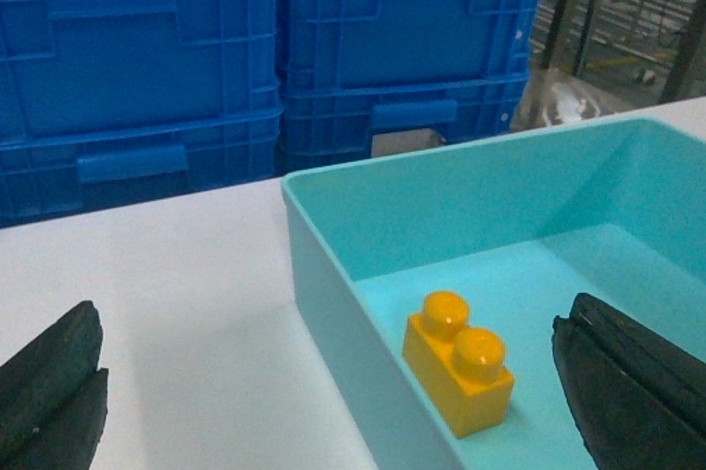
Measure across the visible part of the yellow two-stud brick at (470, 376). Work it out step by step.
True size ≈ 7.4 cm
Edge pixels: (424, 304), (500, 423)
Size in pixels = sqrt((500 - 424)^2 + (423 - 304)^2) = 141 px
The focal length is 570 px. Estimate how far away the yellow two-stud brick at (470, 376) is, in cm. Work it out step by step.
Distance = focal length * true size / size in pixels = 570 * 7.4 / 141 = 29.9 cm
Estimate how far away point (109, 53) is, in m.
0.487
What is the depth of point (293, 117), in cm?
61.9
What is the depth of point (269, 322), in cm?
39.0
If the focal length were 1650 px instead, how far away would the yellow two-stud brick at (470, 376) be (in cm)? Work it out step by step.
Distance = focal length * true size / size in pixels = 1650 * 7.4 / 141 = 86.6 cm
